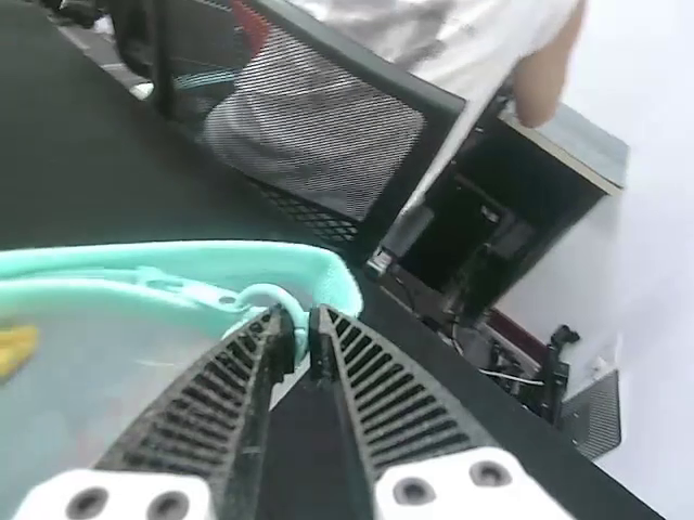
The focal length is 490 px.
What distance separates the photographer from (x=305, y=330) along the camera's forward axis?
135 millimetres

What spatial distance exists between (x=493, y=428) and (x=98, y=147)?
0.477 metres

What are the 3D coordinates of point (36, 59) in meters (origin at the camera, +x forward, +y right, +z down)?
(0.573, -0.354, -0.225)

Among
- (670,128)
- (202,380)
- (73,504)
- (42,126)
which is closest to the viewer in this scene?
(73,504)

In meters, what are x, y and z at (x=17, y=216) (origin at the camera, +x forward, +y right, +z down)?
(0.396, -0.258, -0.029)

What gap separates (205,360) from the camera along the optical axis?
106 mm

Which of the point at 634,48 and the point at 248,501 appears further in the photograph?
the point at 634,48

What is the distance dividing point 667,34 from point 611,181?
410 millimetres

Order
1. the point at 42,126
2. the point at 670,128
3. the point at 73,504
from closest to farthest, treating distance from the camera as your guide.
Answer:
the point at 73,504 → the point at 42,126 → the point at 670,128

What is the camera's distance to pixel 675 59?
1.304 m

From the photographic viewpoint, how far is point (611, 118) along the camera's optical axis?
4.722ft

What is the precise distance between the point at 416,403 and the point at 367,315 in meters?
0.409

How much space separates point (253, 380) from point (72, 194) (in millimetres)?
414

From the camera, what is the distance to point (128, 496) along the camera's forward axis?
0.070m

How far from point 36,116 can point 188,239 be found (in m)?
0.210

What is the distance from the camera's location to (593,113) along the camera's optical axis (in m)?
1.463

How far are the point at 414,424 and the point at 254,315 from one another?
66 mm

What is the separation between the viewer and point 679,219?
1.342 m

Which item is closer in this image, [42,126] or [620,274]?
[42,126]

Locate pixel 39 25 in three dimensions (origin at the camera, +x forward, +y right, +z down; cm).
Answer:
(63.2, -38.7, -29.2)

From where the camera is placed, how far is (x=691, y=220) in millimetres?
1319

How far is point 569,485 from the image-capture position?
0.450m
